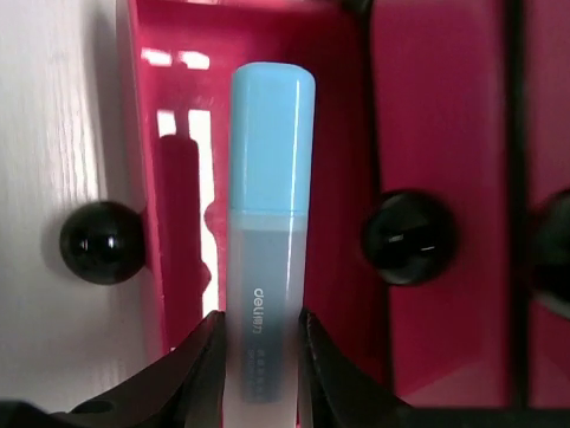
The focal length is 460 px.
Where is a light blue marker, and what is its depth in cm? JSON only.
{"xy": [267, 240], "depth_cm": 12.5}
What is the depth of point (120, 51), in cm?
17.6
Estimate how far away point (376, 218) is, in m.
0.140
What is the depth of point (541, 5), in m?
0.103
